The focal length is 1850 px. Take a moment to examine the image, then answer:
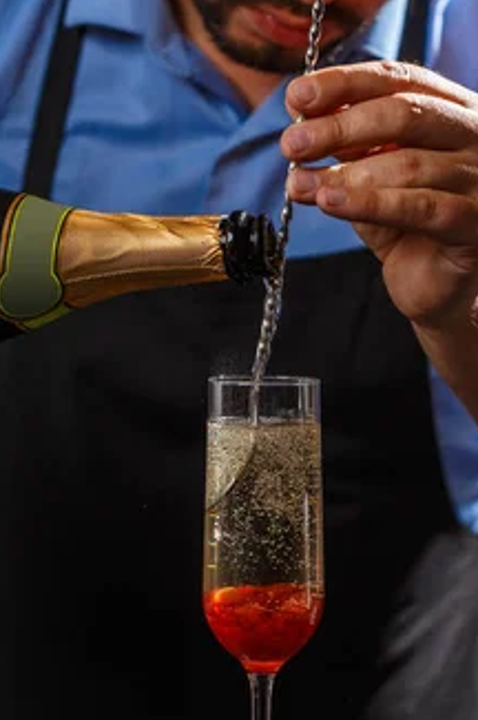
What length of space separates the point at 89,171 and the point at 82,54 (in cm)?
12

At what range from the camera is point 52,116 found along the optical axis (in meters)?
1.84

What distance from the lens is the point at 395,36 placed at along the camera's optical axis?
73.4 inches

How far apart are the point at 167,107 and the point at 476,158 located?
2.01ft

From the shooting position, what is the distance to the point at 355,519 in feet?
6.00

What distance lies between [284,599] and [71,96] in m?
0.73

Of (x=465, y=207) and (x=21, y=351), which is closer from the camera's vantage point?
(x=465, y=207)

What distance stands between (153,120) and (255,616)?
0.68 m

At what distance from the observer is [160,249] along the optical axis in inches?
51.8

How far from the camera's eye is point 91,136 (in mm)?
1846

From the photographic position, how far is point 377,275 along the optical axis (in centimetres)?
183

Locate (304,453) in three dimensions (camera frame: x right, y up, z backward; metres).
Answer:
(0.05, -0.07, -1.32)

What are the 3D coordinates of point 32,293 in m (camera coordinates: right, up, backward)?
(-0.15, 0.05, -1.38)

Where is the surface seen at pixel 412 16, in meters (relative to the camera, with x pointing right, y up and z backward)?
(0.18, 0.35, -1.87)

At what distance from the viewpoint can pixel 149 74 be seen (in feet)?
6.04

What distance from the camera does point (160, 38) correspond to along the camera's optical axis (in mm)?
1844

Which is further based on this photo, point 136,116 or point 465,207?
point 136,116

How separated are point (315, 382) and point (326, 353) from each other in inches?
19.3

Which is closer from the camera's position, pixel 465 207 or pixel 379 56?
pixel 465 207

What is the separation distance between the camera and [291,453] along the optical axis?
4.30 ft
